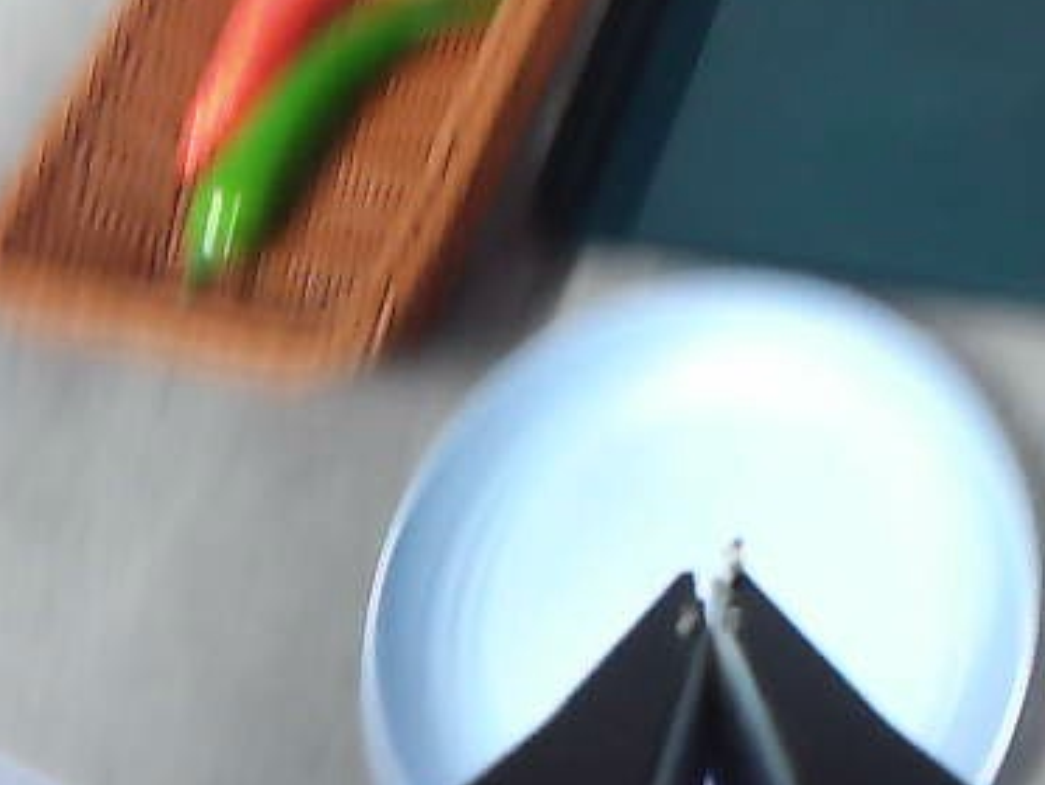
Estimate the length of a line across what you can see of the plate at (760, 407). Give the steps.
True span: about 20.0 cm
Edge pixels: (383, 563), (1031, 519)
Span in the image = sqrt((1031 - 383)^2 + (563 - 519)^2) = 649 px
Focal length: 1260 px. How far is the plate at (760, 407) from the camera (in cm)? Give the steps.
Distance = focal length * true span / span in the image = 1260 * 20.0 / 649 = 38.8 cm
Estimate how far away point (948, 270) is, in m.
0.393
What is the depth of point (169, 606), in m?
0.441
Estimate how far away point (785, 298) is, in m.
0.408
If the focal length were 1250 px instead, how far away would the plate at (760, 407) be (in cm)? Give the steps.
Distance = focal length * true span / span in the image = 1250 * 20.0 / 649 = 38.5 cm
